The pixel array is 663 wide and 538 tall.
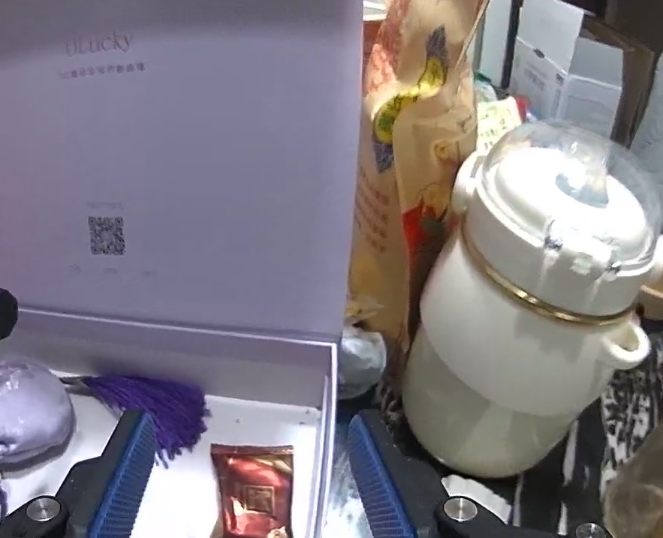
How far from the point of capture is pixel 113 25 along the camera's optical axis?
0.535ft

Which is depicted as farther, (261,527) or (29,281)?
(29,281)

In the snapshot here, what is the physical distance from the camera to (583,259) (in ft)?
0.428

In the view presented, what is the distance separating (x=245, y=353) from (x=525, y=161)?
0.498ft

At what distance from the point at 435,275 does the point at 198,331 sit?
0.367 ft

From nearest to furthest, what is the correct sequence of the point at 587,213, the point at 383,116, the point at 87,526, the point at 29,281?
the point at 87,526 < the point at 587,213 < the point at 383,116 < the point at 29,281

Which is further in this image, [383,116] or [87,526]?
[383,116]

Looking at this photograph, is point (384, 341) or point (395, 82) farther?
point (384, 341)

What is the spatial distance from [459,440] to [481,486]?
2.7 cm

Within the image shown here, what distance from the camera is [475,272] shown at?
6.60 inches

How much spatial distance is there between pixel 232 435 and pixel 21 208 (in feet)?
0.530

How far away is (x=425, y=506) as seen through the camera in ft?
0.269

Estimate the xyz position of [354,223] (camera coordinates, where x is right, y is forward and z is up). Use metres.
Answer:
(0.010, 0.200, 0.019)

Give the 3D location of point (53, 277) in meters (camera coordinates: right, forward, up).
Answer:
(-0.140, 0.204, -0.003)

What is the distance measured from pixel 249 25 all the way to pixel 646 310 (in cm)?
26.7

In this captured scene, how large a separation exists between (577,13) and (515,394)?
1.690ft

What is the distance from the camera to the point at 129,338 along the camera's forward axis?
8.54 inches

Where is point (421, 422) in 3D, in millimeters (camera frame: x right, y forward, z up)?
(46, 218, -75)

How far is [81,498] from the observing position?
0.067 metres

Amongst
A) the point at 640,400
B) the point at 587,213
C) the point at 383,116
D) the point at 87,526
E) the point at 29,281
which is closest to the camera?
the point at 87,526

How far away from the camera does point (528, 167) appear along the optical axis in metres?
0.157

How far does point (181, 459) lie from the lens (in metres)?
0.213

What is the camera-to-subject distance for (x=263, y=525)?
0.606ft
